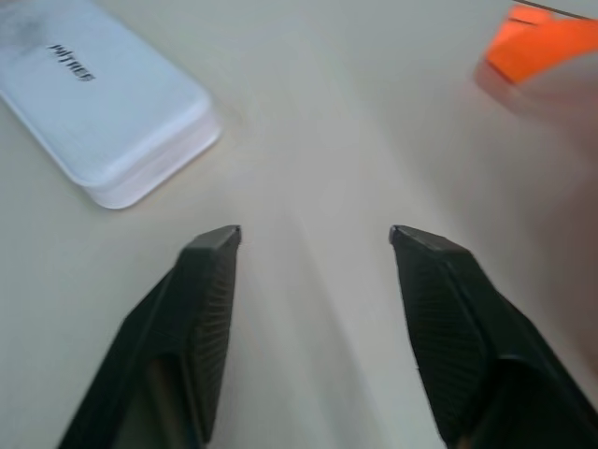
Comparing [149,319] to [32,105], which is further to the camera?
[32,105]

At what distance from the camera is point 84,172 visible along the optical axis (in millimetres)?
148

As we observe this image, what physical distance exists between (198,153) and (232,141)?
20mm

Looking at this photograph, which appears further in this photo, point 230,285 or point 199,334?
point 230,285

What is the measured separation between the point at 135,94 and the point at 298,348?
0.133m

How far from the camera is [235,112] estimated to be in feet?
0.662

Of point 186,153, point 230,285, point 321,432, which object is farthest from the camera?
point 186,153

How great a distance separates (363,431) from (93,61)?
0.203 m

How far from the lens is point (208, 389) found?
0.221 ft

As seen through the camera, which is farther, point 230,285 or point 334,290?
point 334,290

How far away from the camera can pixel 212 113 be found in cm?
17.1

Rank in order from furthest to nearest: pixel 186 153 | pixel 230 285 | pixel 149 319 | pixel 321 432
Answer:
pixel 186 153 → pixel 321 432 → pixel 230 285 → pixel 149 319

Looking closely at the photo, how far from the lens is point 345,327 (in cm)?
14.4

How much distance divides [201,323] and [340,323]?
9.2 cm

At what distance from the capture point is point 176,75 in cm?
17.2

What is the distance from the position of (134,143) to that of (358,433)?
142 mm

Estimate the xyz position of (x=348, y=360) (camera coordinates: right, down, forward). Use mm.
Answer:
(20, 51, 138)

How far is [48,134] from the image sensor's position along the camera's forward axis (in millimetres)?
159

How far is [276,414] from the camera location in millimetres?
130

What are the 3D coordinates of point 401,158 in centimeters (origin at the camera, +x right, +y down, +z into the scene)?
(5.4, -3.3, 18.4)

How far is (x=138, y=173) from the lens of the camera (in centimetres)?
16.1

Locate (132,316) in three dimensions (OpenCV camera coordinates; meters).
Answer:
(-0.028, 0.016, 0.063)

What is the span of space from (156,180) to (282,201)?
0.060 meters
